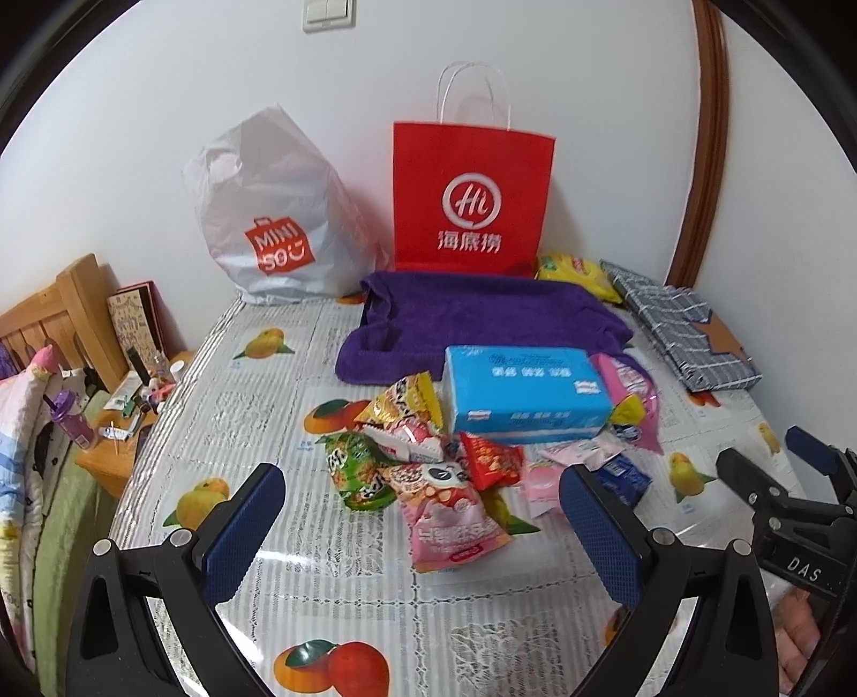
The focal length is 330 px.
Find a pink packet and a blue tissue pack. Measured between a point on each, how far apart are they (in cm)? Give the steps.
Pink packet: at (453, 531), depth ≈ 20.7 cm
Blue tissue pack: at (516, 395), depth ≈ 27.5 cm
Offset in the image plane ≈ 10.6 cm
Depth offset = 27.5 - 20.7 = 6.8 cm
Total distance = sqrt(offset in the image plane^2 + depth offset^2) = sqrt(10.6^2 + 6.8^2) = 12.6 cm
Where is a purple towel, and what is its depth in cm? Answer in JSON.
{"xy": [415, 313], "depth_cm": 46.4}
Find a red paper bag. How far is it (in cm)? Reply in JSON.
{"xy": [468, 187], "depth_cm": 41.1}
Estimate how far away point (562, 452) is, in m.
0.274
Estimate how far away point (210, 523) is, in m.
0.067
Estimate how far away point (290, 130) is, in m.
0.307
